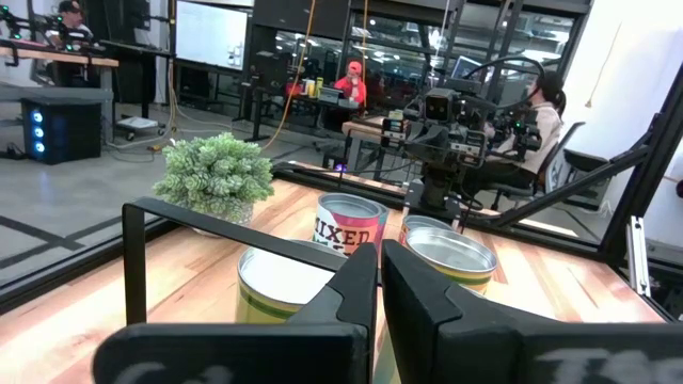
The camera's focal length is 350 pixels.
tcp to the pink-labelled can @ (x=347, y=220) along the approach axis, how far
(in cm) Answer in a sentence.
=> To be level with the pink-labelled can @ (x=347, y=220), the gripper must still advance 14.2cm.
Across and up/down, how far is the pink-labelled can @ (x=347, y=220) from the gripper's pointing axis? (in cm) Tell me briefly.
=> Move the gripper 0.9cm left and 5.1cm down.
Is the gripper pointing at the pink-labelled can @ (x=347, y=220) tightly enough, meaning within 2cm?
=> No.
